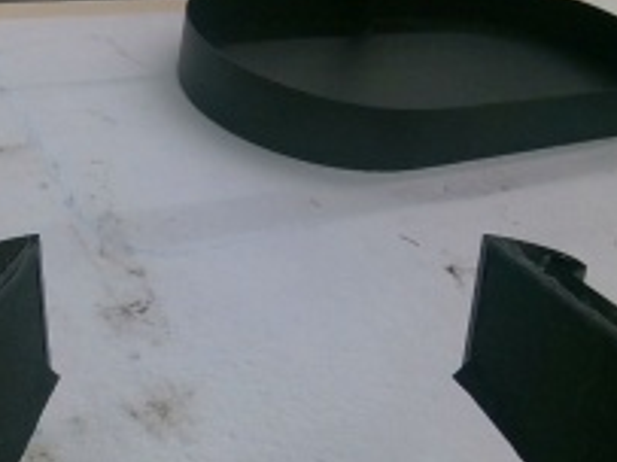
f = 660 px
the tray seen at (x=408, y=138)/the point at (x=363, y=351) farther from lens: tray seen at (x=408, y=138)
depth to the point at (x=548, y=1) (centimetres): 48
the point at (x=354, y=47) z distance from camera (centimetres): 41
distance from the tray seen at (x=408, y=138) to the point at (x=259, y=31) (centimetres): 14
depth to the point at (x=408, y=189) (centimetres): 29
depth offset the point at (x=259, y=31) relative to the point at (x=338, y=250) (centimetres): 14
